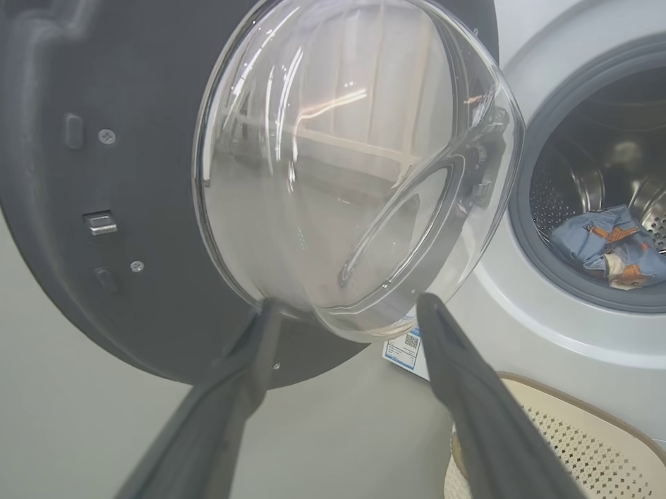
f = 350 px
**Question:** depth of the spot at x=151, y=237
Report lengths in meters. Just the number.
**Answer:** 0.208

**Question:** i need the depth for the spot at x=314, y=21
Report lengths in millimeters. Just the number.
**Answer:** 208

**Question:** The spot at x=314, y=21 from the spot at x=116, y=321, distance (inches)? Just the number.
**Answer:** 8.4

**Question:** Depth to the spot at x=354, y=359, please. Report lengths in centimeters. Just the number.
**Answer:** 73.7

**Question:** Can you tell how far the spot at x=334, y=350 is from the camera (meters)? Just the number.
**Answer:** 0.385

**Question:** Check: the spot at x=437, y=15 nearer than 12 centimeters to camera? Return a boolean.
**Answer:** False

